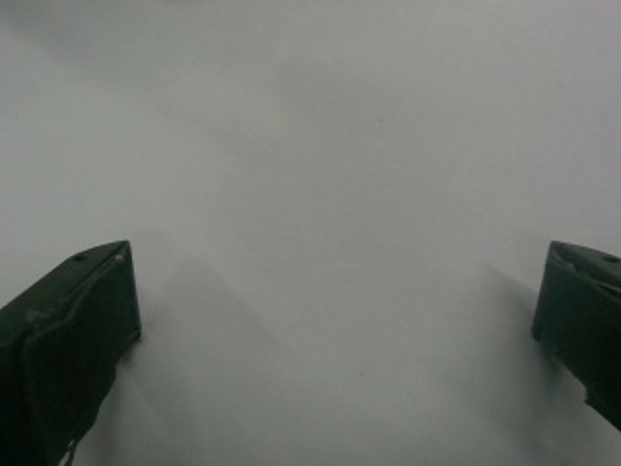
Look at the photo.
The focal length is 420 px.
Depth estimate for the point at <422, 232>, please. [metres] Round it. Roughly 0.12 metres.
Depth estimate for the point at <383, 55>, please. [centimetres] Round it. Roughly 14 centimetres.
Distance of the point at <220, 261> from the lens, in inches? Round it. Roughly 5 inches.
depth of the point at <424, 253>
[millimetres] Roughly 118 millimetres.
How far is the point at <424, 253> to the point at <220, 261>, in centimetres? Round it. Roughly 6 centimetres.
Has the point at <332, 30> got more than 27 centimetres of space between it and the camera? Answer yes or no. No.
